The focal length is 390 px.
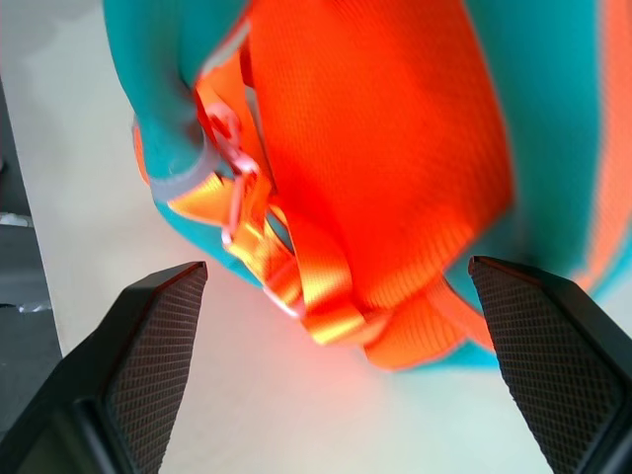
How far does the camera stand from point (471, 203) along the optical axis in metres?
0.092

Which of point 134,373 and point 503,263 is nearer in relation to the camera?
point 134,373

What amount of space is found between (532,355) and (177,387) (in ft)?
0.240

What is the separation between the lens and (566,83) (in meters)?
0.064

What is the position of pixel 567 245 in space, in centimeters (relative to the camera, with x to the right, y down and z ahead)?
(5.3, 0.2, 8.0)

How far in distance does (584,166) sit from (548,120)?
0.42 inches

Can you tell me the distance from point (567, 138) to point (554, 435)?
54 millimetres

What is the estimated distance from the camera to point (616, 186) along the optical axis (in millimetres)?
70

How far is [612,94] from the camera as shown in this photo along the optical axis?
0.063 meters

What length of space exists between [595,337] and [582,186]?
1.09 inches

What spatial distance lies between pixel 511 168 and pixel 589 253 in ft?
0.077

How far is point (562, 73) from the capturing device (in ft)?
0.210

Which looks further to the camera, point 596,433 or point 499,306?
point 499,306

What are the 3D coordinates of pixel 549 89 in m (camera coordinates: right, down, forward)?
(0.041, -0.025, 0.066)

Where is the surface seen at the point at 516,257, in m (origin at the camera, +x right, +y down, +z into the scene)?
(0.049, 0.005, 0.091)

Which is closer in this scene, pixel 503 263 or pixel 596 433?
pixel 596 433

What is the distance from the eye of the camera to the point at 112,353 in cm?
6.1

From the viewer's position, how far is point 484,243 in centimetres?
9.6

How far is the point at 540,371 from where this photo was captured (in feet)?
0.240

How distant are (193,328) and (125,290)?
0.074ft

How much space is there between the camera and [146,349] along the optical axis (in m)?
0.067
